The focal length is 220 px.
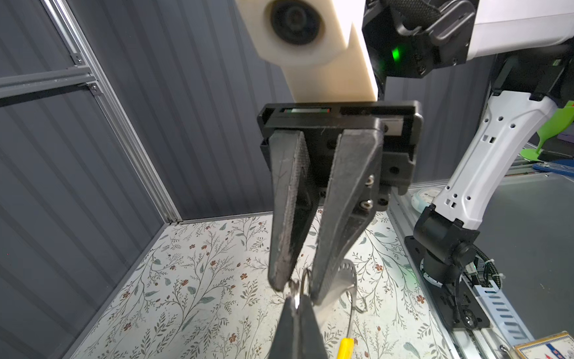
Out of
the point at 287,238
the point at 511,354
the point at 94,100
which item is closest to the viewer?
the point at 287,238

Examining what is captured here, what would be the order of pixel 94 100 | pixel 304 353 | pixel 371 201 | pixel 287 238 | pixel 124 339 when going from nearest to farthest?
1. pixel 304 353
2. pixel 287 238
3. pixel 371 201
4. pixel 124 339
5. pixel 94 100

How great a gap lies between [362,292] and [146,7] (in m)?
0.761

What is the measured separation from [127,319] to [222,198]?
15.08 inches

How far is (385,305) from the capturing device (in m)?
0.414

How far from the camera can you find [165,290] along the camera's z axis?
54.7 centimetres

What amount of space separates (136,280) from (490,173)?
0.793 metres

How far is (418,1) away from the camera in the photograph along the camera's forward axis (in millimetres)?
161

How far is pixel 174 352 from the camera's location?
422 millimetres

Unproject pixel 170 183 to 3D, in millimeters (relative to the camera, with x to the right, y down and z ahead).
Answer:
(-395, 14, 771)

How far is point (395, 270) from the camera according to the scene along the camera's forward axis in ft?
1.526

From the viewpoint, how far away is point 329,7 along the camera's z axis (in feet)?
0.247

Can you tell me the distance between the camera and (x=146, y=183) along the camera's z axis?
74.2 centimetres

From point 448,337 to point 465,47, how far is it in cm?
40.4

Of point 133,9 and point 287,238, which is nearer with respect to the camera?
point 287,238

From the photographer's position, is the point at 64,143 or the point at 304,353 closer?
the point at 304,353

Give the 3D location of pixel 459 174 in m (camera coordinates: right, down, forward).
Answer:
(0.281, -0.008, 0.347)

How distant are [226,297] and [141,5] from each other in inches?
25.64

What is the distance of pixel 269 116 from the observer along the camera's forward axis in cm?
15.4

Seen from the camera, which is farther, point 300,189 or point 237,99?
point 237,99

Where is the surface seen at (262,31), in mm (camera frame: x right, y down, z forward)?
(-10, -55, 90)

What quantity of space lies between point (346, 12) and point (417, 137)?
7.4cm

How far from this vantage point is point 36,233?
46.2cm
